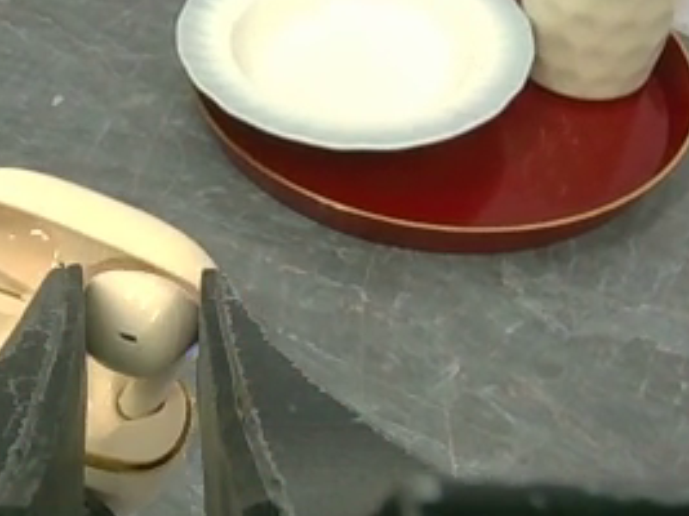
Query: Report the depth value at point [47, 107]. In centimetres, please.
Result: 60.0 centimeters
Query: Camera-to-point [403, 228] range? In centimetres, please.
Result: 52.5 centimeters
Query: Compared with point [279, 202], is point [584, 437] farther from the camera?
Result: No
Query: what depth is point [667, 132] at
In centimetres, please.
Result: 61.7 centimeters
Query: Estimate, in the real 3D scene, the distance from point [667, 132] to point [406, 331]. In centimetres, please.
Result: 21.7 centimeters
